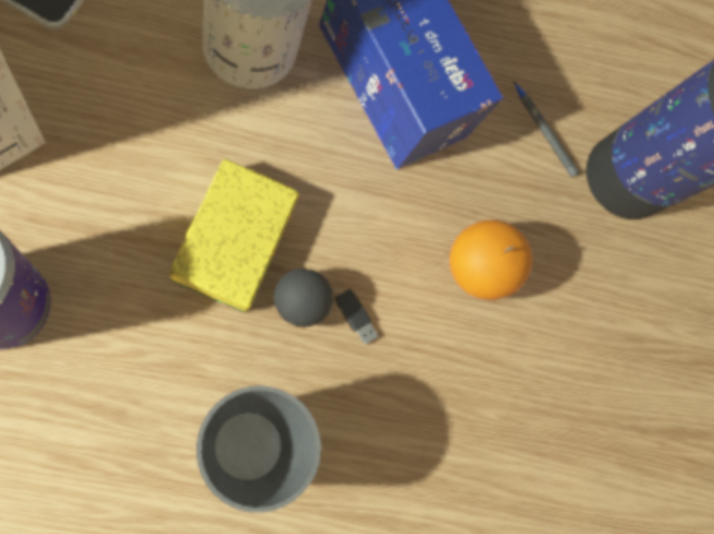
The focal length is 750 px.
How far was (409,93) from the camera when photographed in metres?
0.530

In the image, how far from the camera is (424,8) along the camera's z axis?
0.547 m

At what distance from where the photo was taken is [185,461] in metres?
0.514

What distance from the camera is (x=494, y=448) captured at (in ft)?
1.854

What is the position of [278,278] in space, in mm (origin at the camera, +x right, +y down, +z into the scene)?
(-59, 9, 557)

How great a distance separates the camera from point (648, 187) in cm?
57.4

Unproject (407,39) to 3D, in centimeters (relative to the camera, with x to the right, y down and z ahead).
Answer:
(3.5, -16.1, 53.9)

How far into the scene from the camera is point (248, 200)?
53.6cm

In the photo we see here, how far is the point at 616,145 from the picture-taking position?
59.1cm

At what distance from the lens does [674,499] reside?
58.7cm

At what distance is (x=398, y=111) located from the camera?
1.798ft
